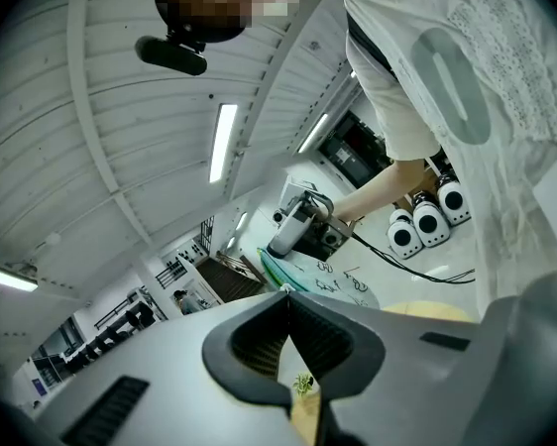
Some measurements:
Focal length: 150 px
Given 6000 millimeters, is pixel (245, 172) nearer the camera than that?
Yes

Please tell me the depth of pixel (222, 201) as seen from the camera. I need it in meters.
3.622

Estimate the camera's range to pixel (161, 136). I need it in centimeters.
133.8

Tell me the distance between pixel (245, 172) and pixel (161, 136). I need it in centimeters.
224.7

